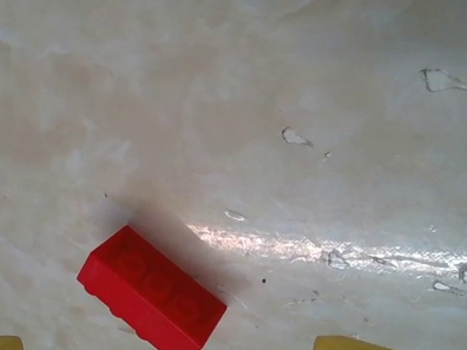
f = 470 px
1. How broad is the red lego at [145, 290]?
0.035 m
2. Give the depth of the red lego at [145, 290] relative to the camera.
0.204 m
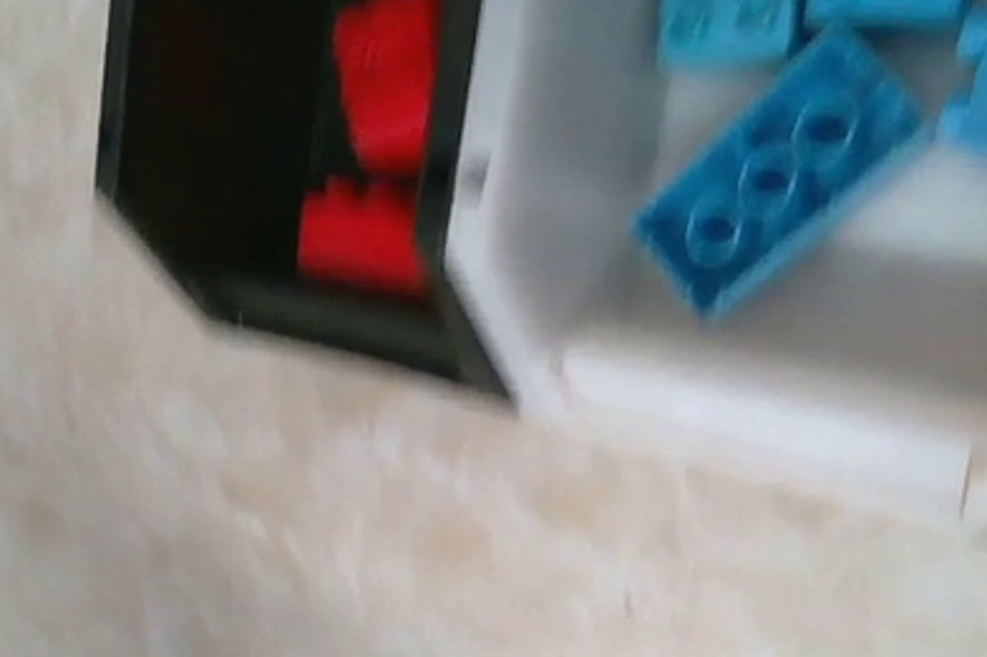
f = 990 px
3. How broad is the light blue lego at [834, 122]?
0.033 m
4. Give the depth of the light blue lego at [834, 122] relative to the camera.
0.221 m
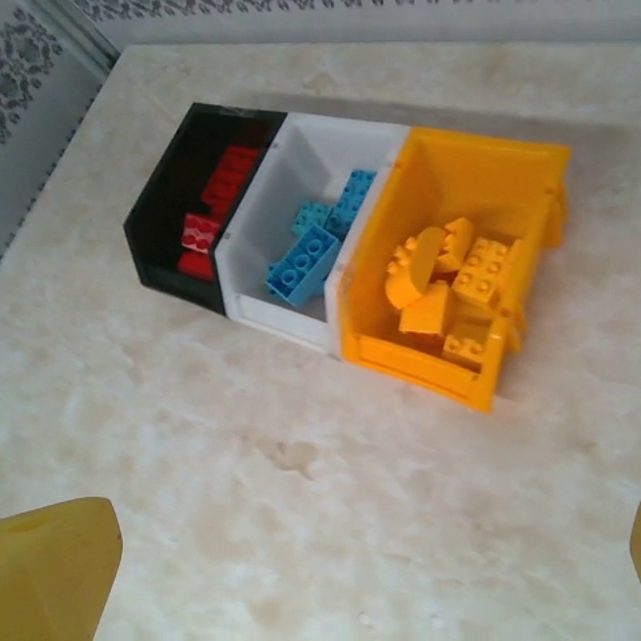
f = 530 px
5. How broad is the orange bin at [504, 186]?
0.122 m
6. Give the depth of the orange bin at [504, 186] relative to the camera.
0.386 m
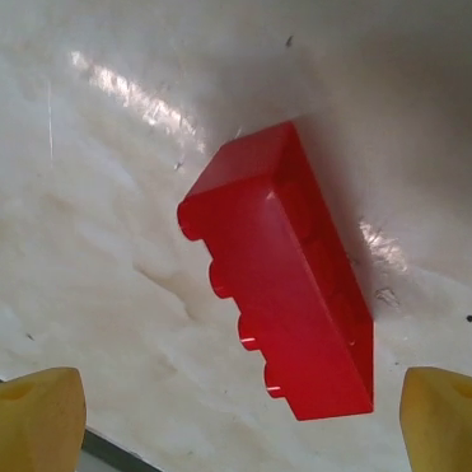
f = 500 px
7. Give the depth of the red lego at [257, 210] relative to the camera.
0.096 m
